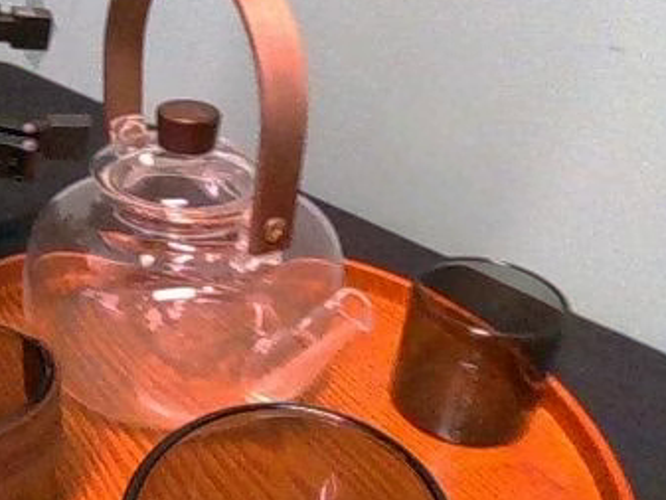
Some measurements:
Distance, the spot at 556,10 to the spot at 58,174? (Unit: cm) 34.8
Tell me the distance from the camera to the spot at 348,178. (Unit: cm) 57.2
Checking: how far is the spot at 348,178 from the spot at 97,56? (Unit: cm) 30.5
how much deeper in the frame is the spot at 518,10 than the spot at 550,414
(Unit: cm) 9.9
